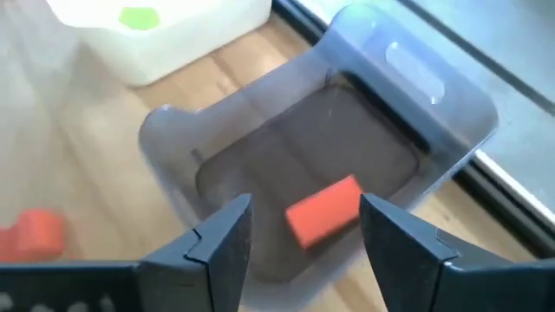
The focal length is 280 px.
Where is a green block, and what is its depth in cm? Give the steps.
Pixel: (139, 17)
Endpoints: (119, 18), (159, 18)
Size in pixels = 159 - 119 = 40 px
Real size ≈ 3.7 cm
Depth = focal length × real size / size in pixels = 280 × 3.7 / 40 = 25.9 cm
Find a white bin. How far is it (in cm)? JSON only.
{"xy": [173, 25], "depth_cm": 24.1}
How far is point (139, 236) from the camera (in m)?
0.219
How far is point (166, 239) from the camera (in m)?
0.219
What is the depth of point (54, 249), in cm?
20.2
